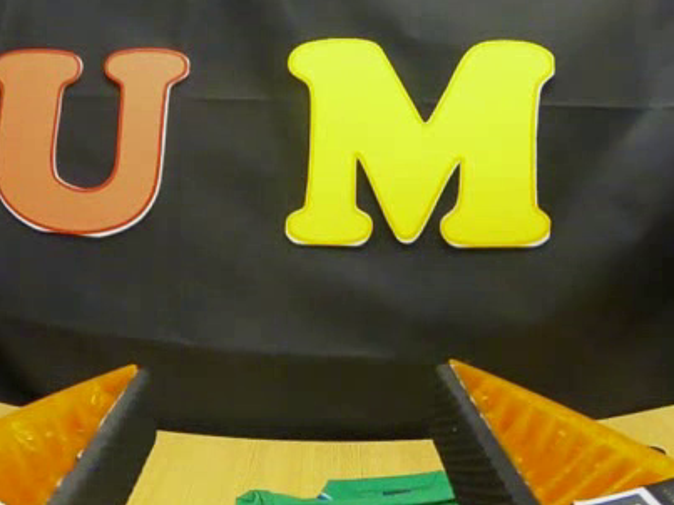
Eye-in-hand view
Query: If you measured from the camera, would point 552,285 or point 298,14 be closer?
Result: Point 298,14.
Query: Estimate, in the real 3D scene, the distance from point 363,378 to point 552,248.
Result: 12.8 inches.
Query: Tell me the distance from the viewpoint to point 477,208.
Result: 26.3 inches.
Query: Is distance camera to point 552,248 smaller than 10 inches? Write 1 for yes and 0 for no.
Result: 0
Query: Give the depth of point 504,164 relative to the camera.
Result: 25.7 inches.
